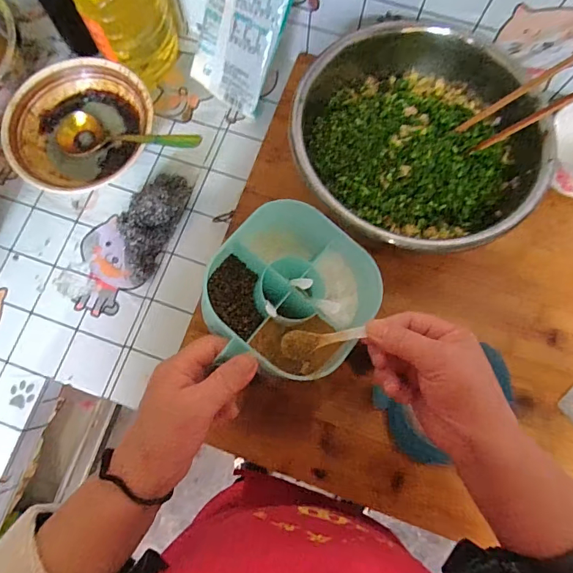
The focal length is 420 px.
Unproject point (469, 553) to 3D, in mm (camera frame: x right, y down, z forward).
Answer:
(118, 173, 283)

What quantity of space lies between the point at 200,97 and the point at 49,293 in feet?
1.046

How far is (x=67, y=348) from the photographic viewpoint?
0.475 m

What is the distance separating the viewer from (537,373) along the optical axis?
45.9 centimetres

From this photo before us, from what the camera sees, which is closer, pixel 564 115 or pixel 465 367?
pixel 465 367

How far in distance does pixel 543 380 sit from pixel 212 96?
1.713ft

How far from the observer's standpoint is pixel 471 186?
437 mm

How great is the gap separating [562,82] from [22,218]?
652mm

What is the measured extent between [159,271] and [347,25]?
367mm

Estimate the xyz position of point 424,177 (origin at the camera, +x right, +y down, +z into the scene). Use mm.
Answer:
(144, -115, 442)

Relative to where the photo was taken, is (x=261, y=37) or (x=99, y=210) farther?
(x=99, y=210)

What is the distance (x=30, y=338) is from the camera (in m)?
0.478

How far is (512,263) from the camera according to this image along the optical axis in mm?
490

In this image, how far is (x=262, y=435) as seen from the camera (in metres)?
0.444

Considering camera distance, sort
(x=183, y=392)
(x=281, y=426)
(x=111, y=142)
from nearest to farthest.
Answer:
(x=183, y=392), (x=281, y=426), (x=111, y=142)

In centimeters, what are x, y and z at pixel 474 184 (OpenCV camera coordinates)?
(19.2, -10.5, 43.6)

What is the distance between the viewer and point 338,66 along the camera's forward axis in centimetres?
53.6

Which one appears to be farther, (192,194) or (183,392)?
(192,194)

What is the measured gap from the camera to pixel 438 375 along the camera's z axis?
0.281 metres

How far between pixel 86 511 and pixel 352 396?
0.888 ft

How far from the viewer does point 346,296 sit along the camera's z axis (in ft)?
1.225

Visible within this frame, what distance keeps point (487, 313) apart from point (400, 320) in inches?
8.30

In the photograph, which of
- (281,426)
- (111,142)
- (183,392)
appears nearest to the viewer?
(183,392)
